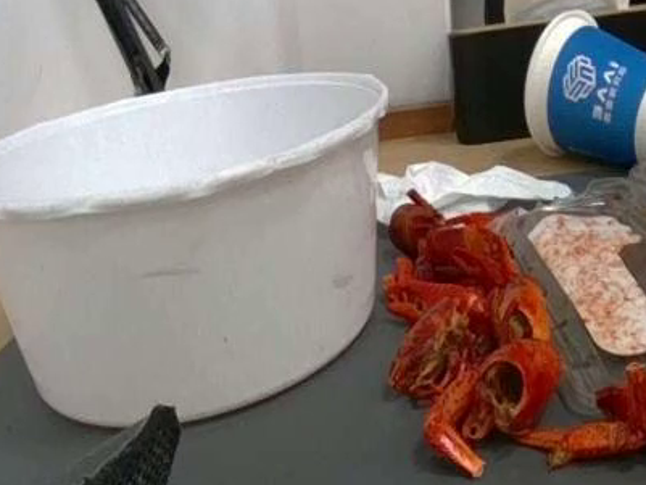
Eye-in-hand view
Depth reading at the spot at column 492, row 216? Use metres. 0.513 meters
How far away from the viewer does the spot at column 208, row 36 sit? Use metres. 0.892 meters
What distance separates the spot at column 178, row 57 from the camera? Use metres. 0.904 meters
